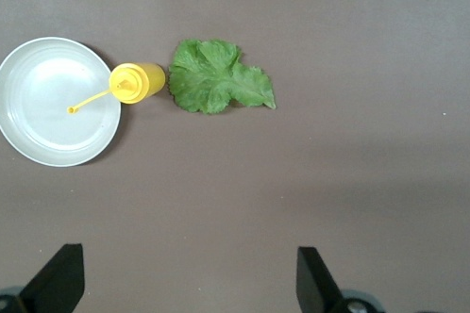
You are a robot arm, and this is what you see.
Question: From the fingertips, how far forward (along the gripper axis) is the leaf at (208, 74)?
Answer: Approx. 40.1 cm.

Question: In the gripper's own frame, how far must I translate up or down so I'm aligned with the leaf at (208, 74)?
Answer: Up by 8.7 cm.

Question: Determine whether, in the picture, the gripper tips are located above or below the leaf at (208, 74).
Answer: Below.

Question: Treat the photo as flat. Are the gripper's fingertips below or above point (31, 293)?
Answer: Above.

